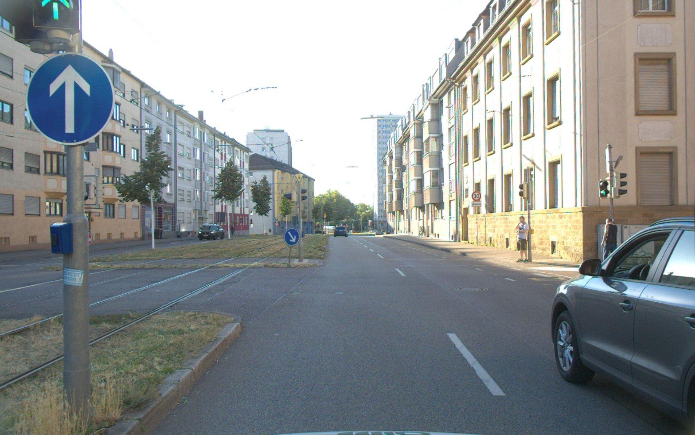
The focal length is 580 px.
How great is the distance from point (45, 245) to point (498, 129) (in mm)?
31702

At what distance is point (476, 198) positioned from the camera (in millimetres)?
36096

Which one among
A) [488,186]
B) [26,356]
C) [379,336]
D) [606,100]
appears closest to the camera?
[26,356]

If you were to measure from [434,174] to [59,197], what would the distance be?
29.7m

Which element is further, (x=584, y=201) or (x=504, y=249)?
(x=504, y=249)

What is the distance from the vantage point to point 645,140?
2199 cm

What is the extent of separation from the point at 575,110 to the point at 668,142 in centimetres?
356

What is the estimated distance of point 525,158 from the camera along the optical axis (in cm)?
2847

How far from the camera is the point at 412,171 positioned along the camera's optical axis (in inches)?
2426

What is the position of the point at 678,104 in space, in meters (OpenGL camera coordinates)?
(12.27, 3.94, -22.05)

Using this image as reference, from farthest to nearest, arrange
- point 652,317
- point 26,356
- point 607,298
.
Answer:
point 26,356 → point 607,298 → point 652,317

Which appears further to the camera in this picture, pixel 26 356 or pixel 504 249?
pixel 504 249

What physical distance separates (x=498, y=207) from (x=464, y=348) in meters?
26.7

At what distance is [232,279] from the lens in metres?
15.5

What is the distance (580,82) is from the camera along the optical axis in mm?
22209

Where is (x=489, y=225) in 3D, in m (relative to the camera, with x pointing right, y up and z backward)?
(8.07, -0.66, -34.50)

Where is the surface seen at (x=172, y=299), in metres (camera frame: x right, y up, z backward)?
(-3.51, -1.58, -11.39)

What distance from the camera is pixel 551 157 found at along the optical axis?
2517 cm

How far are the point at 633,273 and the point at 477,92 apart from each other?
34770mm

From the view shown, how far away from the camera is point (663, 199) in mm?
22184

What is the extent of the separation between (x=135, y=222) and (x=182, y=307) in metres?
52.0

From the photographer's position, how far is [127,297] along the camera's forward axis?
38.6 feet

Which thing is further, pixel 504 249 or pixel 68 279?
pixel 504 249
